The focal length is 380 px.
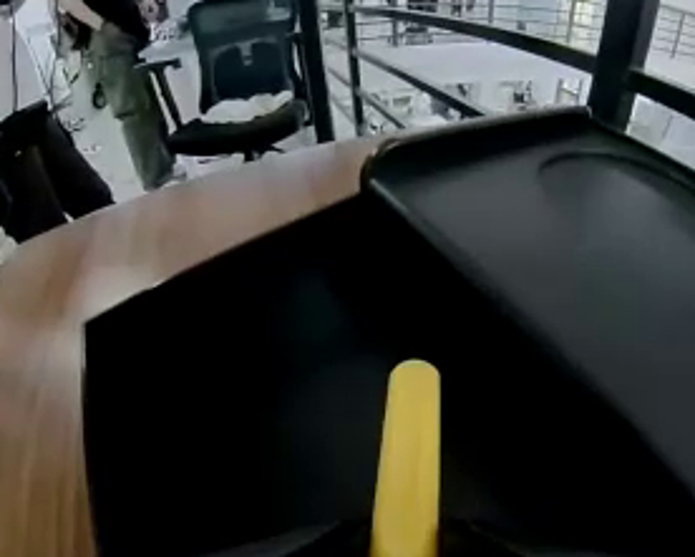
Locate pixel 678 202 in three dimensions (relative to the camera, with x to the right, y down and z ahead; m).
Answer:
(0.143, -0.039, 0.131)

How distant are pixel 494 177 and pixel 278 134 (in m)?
1.540

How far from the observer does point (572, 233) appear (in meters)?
0.123

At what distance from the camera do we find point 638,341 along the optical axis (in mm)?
85

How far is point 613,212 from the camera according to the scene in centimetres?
12.9

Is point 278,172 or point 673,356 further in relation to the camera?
point 278,172

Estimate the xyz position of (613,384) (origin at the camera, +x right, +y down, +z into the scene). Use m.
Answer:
(0.066, 0.025, 0.077)

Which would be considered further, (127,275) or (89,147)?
(89,147)

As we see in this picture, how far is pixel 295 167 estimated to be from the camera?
354mm

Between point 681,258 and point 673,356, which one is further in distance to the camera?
point 681,258

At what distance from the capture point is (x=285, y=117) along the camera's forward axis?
5.043ft

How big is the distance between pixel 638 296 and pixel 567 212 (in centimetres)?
4.7

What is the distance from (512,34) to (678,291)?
0.728m

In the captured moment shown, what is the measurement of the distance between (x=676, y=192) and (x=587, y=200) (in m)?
0.053

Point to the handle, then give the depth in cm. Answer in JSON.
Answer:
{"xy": [404, 522], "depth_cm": 8.8}

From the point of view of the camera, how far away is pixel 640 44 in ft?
1.259

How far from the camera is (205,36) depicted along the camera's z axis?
1750mm

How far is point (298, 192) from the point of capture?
31.6cm
